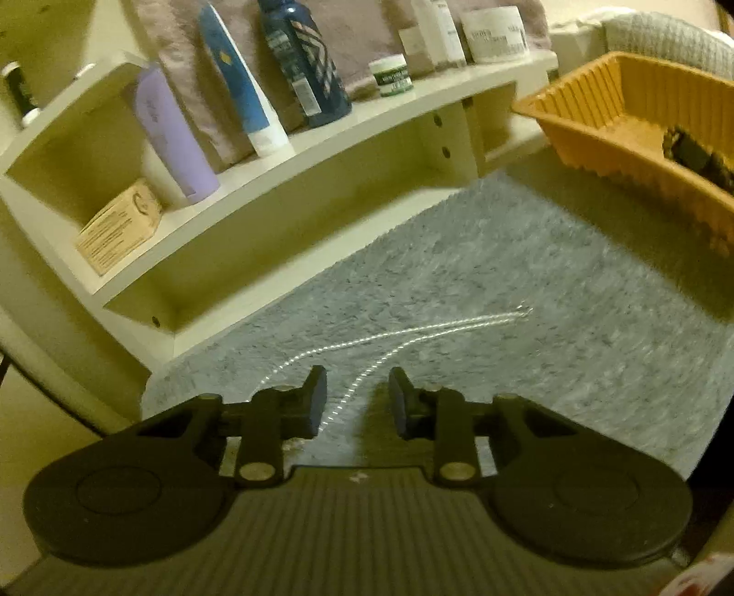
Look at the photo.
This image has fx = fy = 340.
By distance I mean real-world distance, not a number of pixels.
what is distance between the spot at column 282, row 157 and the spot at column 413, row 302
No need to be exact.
~131 millimetres.
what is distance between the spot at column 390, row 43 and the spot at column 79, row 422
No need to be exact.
~516 millimetres.
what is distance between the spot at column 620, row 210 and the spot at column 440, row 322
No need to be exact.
~163 millimetres.
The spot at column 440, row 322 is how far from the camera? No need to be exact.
~187 millimetres.
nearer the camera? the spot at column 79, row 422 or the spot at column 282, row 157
The spot at column 282, row 157.
